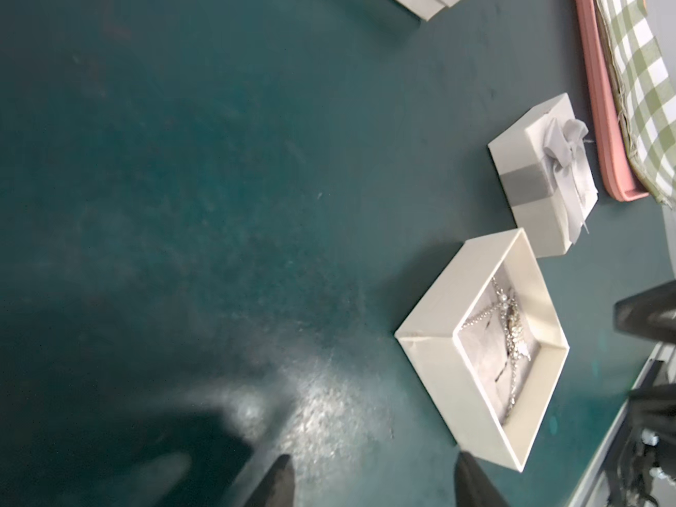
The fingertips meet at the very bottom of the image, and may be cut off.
The Euclidean distance from the gripper fingertips to the white ribboned box at (497,441) is 7.5 cm.
